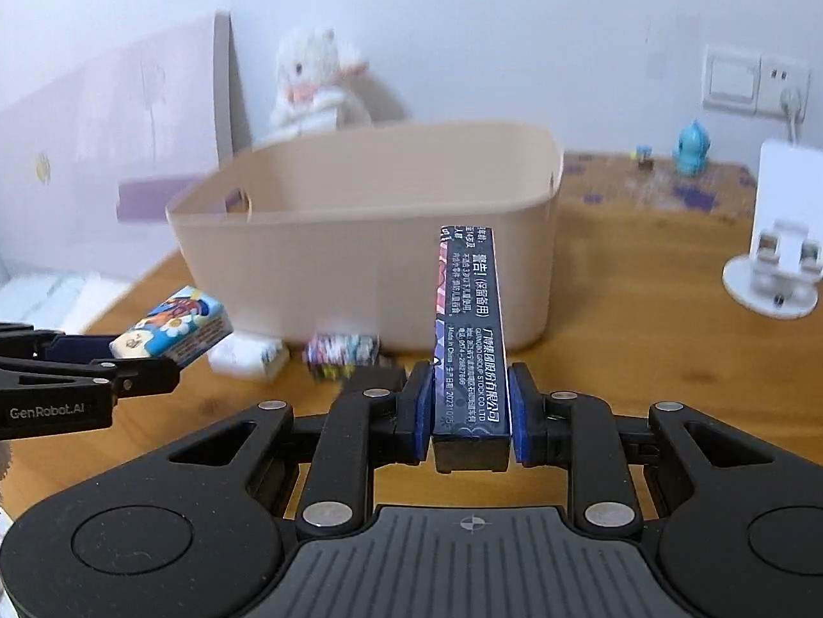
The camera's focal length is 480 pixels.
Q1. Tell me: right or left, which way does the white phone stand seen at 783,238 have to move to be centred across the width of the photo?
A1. Left.

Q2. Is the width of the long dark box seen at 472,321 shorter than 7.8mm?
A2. No.

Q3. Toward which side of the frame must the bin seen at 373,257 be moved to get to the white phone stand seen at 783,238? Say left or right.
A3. Right.

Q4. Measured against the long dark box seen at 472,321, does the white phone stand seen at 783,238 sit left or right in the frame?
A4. Right.

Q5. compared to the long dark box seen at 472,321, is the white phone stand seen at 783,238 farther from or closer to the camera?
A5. Farther.

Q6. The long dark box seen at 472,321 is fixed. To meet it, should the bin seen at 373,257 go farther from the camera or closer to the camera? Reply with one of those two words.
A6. Closer.

